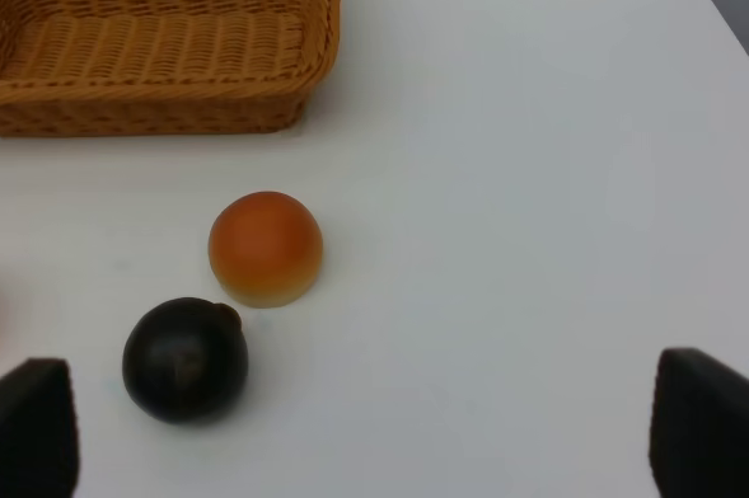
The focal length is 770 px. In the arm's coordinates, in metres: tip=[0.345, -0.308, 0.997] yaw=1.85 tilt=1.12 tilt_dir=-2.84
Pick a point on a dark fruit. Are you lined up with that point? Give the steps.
Dark fruit: pixel (185, 357)
Where the gripper would land if lowered vertically: below the image
Offset right in the image ≈ -0.082 m
Offset up in the image ≈ 0.133 m
Image right, in the arm's axes = (cos(yaw), sin(yaw)) = (cos(1.85), sin(1.85)) = (-0.276, 0.961)
Image up, in the arm's axes = (-sin(yaw), cos(yaw)) = (-0.961, -0.276)
Move = offset right × image right + offset up × image up = -0.082 × (-0.276, 0.961) + 0.133 × (-0.961, -0.276) = (-0.105, -0.116) m
Target = tip + move = (0.345, -0.308) + (-0.105, -0.116) = (0.240, -0.424) m
Distance to move = √((-0.105)² + (-0.116)²) = 0.156 m
Lined up (within 0.02 m)? 0.156 ≥ 0.02, so no
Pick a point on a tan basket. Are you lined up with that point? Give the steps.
Tan basket: pixel (140, 113)
Where the gripper would land if lowered vertically: below the image
Offset right in the image ≈ -0.140 m
Offset up in the image ≈ 0.335 m
Image right, in the arm's axes = (cos(yaw), sin(yaw)) = (cos(1.85), sin(1.85)) = (-0.276, 0.961)
Image up, in the arm's axes = (-sin(yaw), cos(yaw)) = (-0.961, -0.276)
Move = offset right × image right + offset up × image up = -0.140 × (-0.276, 0.961) + 0.335 × (-0.961, -0.276) = (-0.283, -0.227) m
Target = tip + move = (0.345, -0.308) + (-0.283, -0.227) = (0.062, -0.535) m
Distance to move = √((-0.283)² + (-0.227)²) = 0.363 m
Lined up (within 0.02 m)? 0.363 ≥ 0.02, so no
